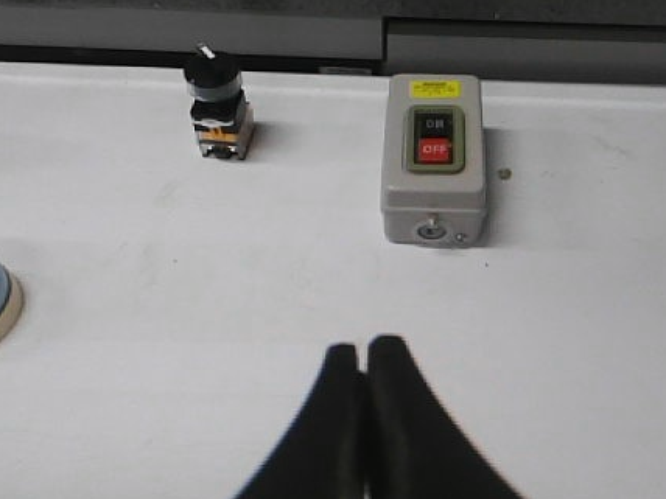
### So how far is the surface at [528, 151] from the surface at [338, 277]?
About 6.2 inches.

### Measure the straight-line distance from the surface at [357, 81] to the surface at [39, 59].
About 9.6 inches.

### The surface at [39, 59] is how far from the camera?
About 22.9 inches.

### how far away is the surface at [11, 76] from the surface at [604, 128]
About 16.6 inches.

